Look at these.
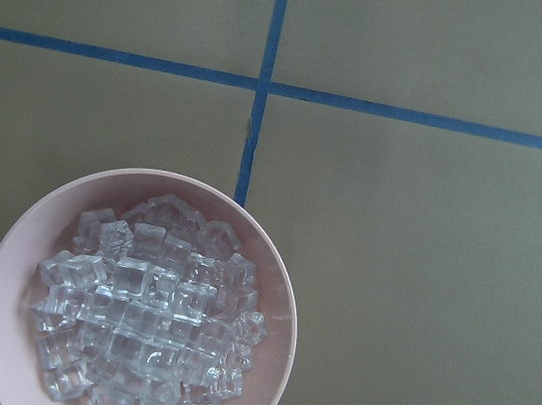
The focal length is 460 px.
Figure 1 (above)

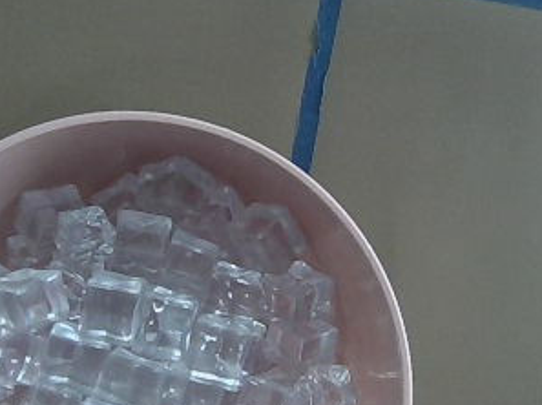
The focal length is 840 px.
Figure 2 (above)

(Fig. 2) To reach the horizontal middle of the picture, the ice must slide right.
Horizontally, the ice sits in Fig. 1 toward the left.
